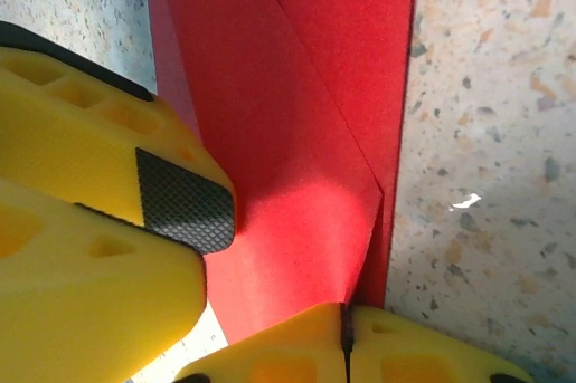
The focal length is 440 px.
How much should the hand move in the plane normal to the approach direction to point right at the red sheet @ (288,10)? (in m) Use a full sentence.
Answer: The alignment correction needed for the red sheet @ (288,10) in gripper coordinates is 0.012 meters to the left and 0.062 meters up.
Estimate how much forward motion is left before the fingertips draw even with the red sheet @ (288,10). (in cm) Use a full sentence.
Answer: The fingertips would draw level with the red sheet @ (288,10) after a forward move of 2.2 centimeters.
